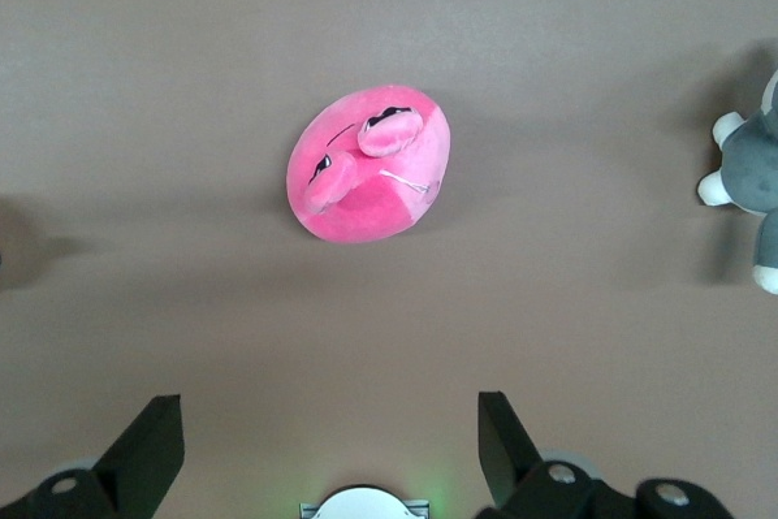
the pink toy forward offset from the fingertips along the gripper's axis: 30.7 centimeters
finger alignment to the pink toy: 1.7 centimeters right / 7.3 centimeters up
